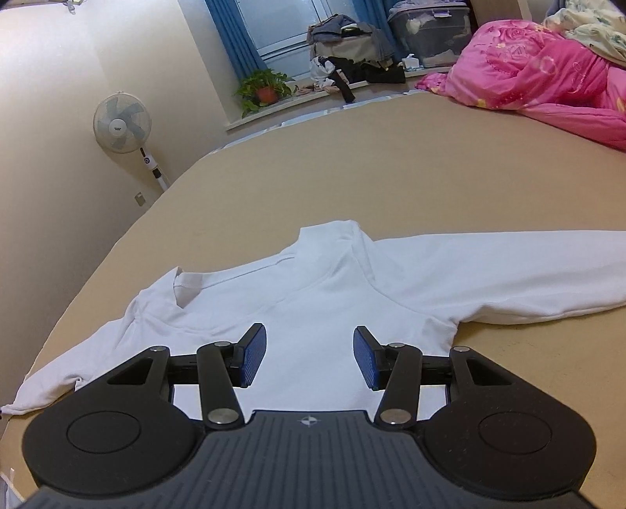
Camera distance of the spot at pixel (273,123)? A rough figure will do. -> 6 feet
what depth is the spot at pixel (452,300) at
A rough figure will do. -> 1 foot
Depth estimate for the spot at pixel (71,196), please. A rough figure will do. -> 4 feet
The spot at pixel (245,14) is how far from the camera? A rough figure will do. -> 6 feet
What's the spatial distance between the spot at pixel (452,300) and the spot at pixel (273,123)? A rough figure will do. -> 7 feet
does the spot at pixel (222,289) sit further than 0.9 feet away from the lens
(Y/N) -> Y
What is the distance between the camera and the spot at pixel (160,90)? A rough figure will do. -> 6 feet
